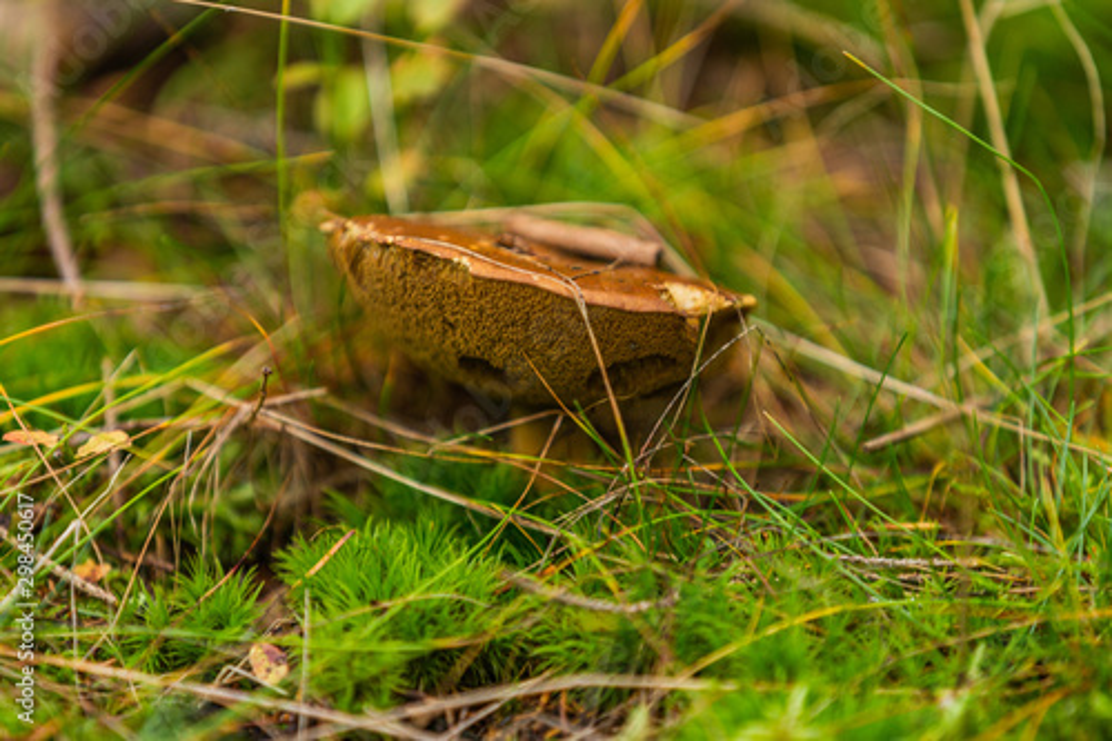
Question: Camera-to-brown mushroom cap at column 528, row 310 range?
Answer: Approximately 7.6 inches

